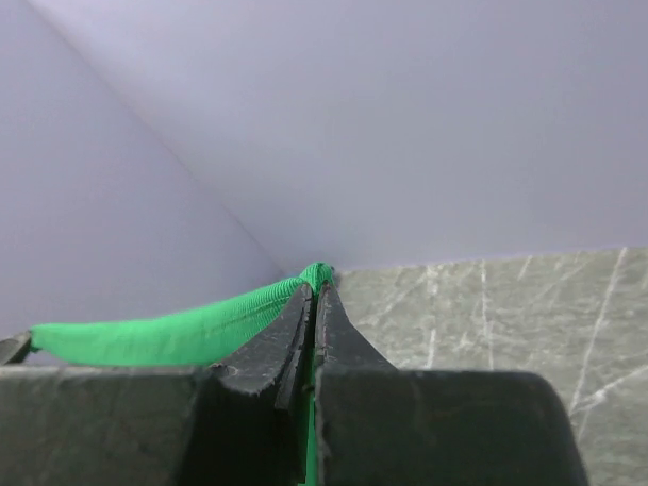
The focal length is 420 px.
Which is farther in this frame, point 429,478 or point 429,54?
point 429,54

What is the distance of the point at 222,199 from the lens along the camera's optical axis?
105.8cm

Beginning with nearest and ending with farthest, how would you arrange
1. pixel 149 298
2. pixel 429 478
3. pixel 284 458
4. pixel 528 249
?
pixel 429 478, pixel 284 458, pixel 528 249, pixel 149 298

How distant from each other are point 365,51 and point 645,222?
0.519m

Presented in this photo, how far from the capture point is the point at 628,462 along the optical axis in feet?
1.657

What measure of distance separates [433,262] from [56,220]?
0.762m

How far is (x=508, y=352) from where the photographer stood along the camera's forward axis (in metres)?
0.686

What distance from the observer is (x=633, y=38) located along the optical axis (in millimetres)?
479

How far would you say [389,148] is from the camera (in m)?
0.736

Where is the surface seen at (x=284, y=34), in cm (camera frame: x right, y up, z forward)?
(-6.1, 32.4, 64.6)

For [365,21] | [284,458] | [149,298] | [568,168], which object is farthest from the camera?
[149,298]

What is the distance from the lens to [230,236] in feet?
3.601

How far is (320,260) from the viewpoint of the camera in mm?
1091

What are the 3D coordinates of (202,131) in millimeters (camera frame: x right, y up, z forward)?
(-257, 237, 889)

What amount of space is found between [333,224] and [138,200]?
43.2 centimetres

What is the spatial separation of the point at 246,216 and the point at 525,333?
697 millimetres

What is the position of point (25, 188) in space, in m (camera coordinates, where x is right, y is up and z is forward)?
(-0.538, 0.098, 0.755)

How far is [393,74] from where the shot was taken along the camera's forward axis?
629 mm

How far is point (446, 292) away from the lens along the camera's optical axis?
0.844 metres

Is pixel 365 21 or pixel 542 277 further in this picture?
pixel 542 277

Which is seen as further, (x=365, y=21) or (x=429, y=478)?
(x=365, y=21)

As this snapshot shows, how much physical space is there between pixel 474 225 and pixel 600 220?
208 mm

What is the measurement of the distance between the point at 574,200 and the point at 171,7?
73.1cm
